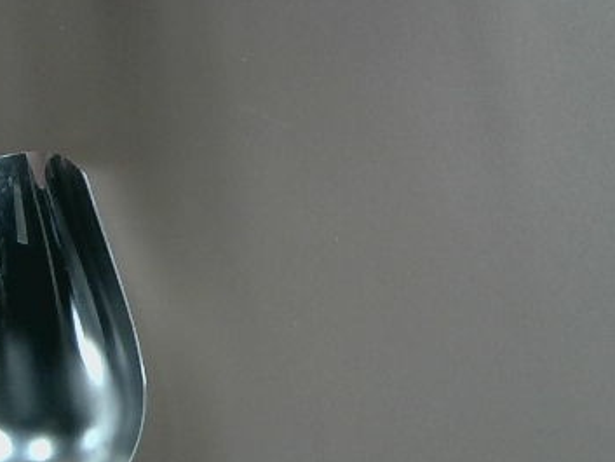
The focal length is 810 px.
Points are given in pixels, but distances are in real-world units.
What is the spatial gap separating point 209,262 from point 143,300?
33 millimetres

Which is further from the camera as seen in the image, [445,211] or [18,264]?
[445,211]

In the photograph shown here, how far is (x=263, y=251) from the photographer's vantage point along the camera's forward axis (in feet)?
1.127

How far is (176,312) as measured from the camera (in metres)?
0.345

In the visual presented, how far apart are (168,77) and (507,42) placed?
0.472ft

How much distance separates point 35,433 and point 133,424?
0.041 metres

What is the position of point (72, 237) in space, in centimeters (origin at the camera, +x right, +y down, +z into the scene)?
(-9.4, 0.3, 31.8)

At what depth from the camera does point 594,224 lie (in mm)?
346

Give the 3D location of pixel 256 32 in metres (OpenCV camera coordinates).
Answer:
(-0.021, -0.084, 0.335)

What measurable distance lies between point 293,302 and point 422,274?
0.182 feet

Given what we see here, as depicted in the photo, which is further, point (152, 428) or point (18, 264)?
point (152, 428)

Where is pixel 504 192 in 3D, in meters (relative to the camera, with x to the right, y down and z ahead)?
(0.082, -0.016, 0.344)

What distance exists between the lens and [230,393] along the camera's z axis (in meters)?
0.348

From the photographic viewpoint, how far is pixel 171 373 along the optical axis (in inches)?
13.65

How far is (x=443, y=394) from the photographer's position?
1.150ft

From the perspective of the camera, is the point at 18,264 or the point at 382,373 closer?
the point at 18,264

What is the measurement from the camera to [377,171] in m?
0.342

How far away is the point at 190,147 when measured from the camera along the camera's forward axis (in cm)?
33.9

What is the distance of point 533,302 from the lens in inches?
13.71

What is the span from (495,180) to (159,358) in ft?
0.528

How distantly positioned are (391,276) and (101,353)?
12.3cm
